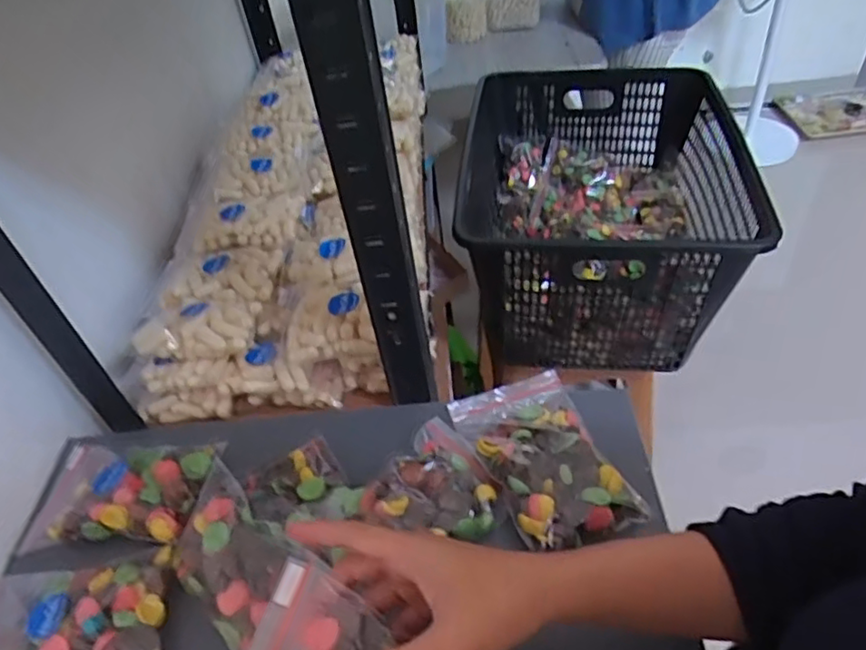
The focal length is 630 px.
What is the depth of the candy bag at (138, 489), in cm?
49.0
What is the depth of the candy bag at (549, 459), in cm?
46.6
